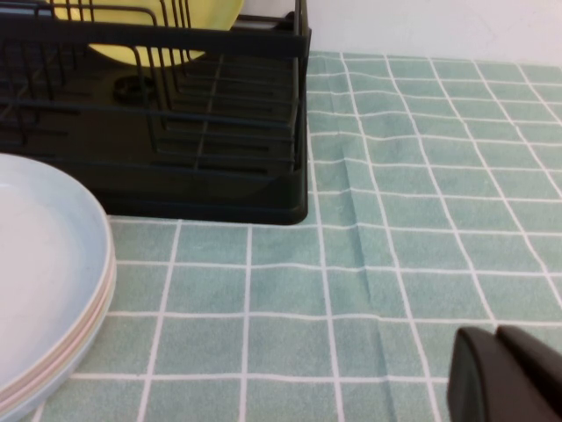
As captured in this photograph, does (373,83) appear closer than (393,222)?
No

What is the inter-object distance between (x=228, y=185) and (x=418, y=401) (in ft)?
0.58

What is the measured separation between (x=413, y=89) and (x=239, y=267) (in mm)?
307

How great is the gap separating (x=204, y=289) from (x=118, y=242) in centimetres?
7.0

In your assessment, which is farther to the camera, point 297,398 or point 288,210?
point 288,210

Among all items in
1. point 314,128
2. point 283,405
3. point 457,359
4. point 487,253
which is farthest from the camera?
point 314,128

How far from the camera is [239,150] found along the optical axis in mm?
408

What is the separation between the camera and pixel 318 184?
40.1cm

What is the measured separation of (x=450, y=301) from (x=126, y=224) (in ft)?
0.70

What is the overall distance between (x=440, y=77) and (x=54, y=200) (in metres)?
0.41

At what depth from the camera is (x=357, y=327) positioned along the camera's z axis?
0.988 ft

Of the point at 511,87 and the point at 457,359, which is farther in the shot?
the point at 511,87

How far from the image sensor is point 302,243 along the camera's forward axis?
34.9 cm

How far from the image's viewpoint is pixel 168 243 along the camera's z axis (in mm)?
342

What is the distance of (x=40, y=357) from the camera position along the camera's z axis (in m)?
0.23

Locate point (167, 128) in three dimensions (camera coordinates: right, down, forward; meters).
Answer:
(-0.085, -0.070, 0.422)

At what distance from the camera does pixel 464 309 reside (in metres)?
0.32

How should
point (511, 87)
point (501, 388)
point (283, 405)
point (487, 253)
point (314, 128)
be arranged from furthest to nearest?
point (511, 87) → point (314, 128) → point (487, 253) → point (283, 405) → point (501, 388)

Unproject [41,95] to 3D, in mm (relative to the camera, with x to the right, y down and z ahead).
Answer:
(-196, -103, 453)

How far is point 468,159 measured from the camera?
443 mm

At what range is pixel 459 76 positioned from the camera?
1.866 feet

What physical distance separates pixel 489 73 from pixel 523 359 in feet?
1.80

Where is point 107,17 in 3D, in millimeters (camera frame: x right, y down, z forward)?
(-154, -185, 494)
